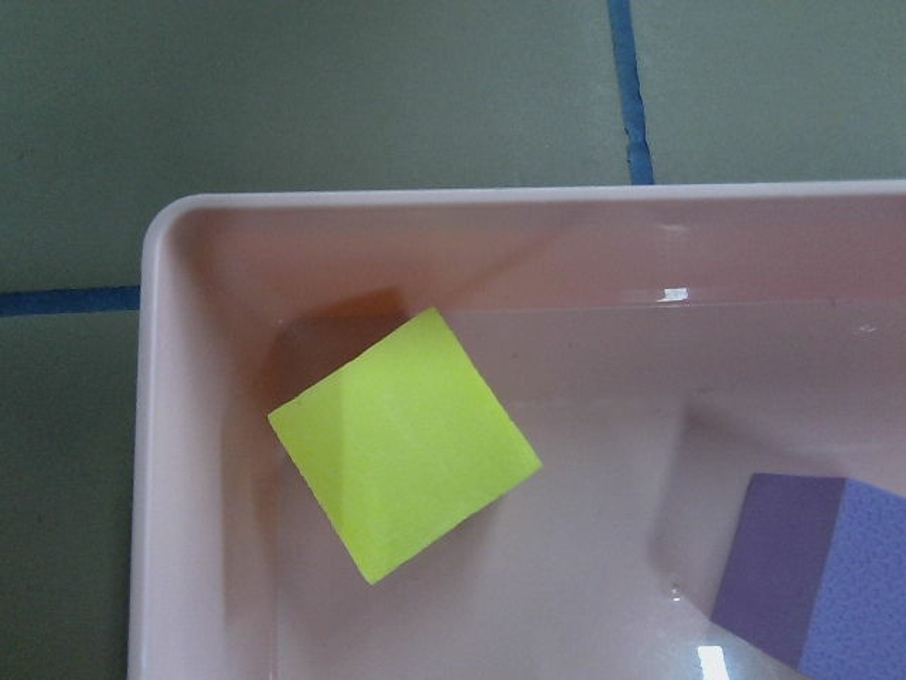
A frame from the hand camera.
**With the gripper opened to 2.8 centimeters, will the yellow-green block at (404, 442) fit between the fingers?
Options: Yes | No**
No

**I want the one farther from the camera, the purple block at (813, 588) or the level blue tape strip at (633, 155).
Options: the level blue tape strip | the purple block**
the level blue tape strip

**Measure the level blue tape strip at (633, 155) to the purple block at (813, 588), straight line.
Options: 34.4 centimeters | 18.3 centimeters**
18.3 centimeters

**In this picture, how far from the camera is the yellow-green block at (404, 442)?
Options: 20.4 centimeters | 12.4 centimeters | 55.1 centimeters | 33.5 centimeters**
20.4 centimeters

